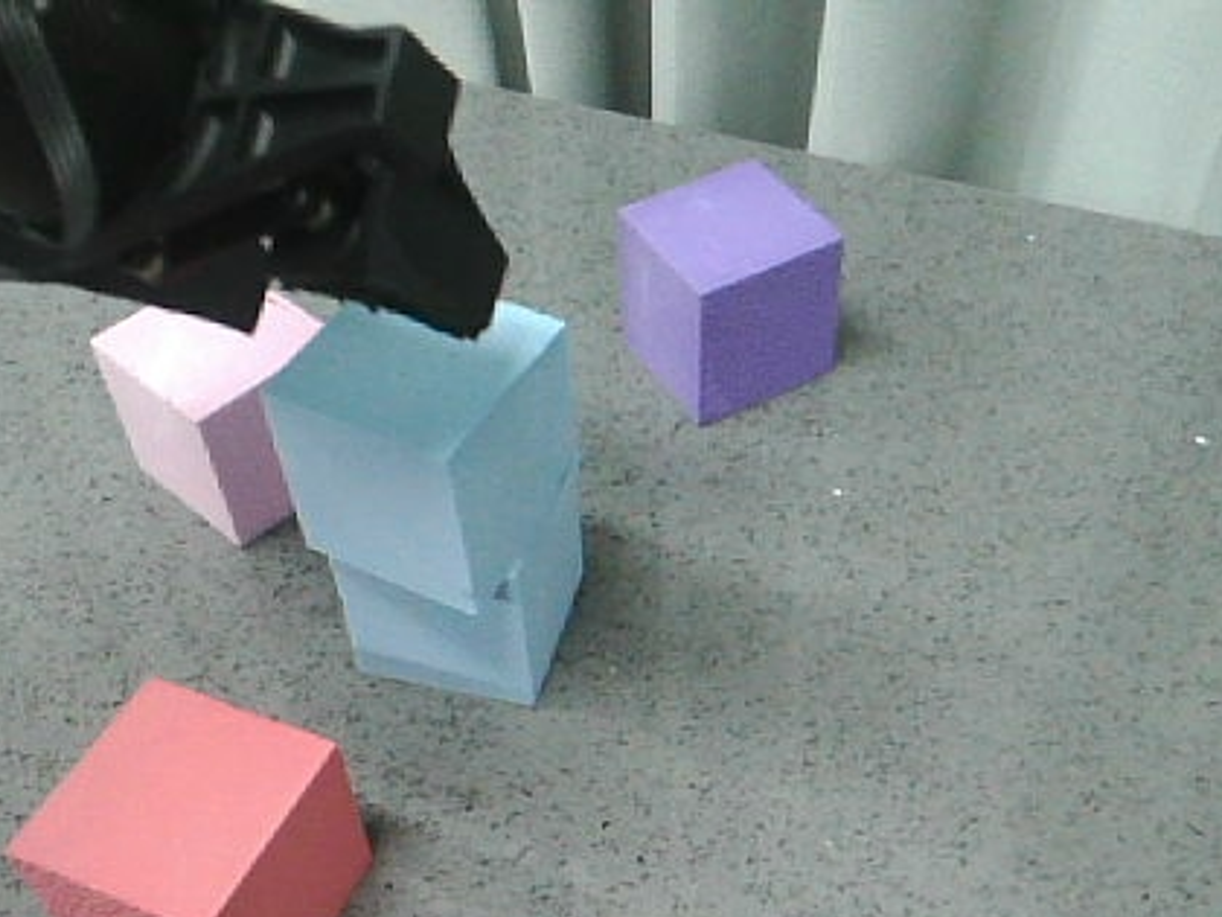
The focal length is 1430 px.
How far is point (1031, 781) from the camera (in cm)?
42.8
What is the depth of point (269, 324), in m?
0.49
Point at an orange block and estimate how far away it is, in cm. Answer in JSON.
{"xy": [196, 857], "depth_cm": 35.5}
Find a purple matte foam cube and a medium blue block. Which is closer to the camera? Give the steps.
Purple matte foam cube: pixel (728, 254), depth ≈ 50.0 cm
Medium blue block: pixel (496, 653), depth ≈ 43.8 cm
Compare the depths: 43.8 < 50.0
Closer: medium blue block
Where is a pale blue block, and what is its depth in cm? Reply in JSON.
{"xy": [429, 449], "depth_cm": 35.3}
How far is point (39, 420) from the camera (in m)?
0.55
